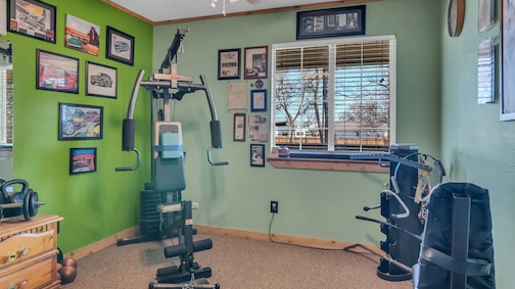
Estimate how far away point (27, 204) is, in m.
2.164
